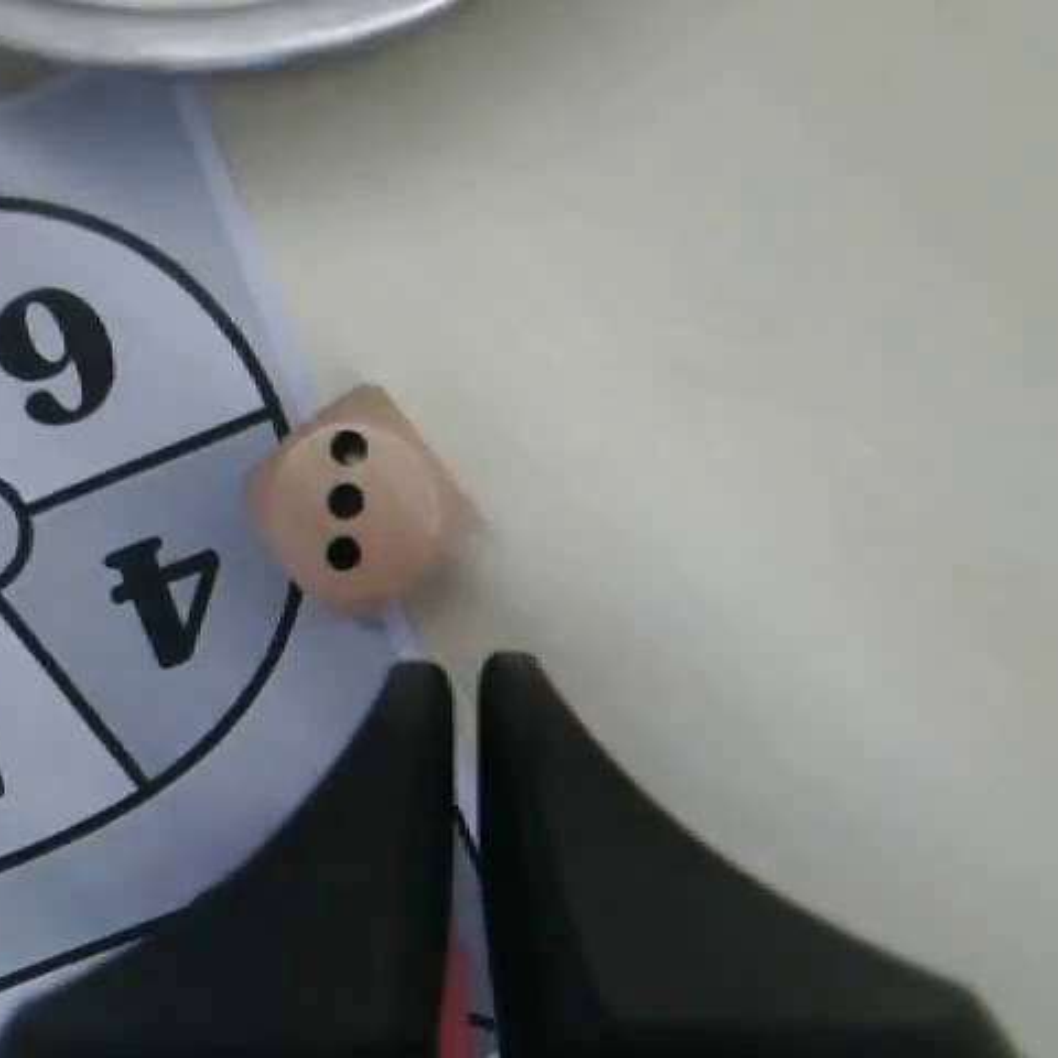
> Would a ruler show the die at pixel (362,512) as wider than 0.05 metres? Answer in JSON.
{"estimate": false}
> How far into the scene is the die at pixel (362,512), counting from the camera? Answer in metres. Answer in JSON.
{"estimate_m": 0.165}
